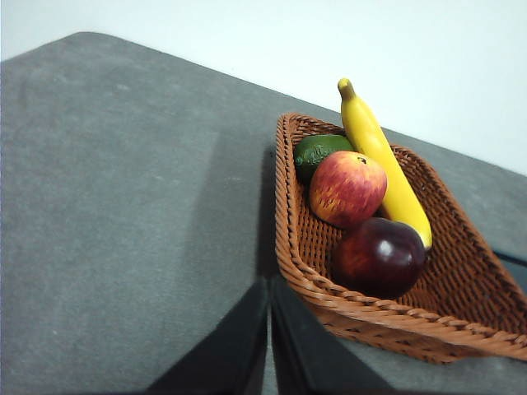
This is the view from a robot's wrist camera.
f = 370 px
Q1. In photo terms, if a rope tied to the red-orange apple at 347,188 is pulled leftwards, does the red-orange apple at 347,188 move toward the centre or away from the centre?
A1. Toward the centre.

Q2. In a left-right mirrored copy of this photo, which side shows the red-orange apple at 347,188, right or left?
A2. Left.

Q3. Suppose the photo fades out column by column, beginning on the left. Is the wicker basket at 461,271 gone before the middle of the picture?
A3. No.

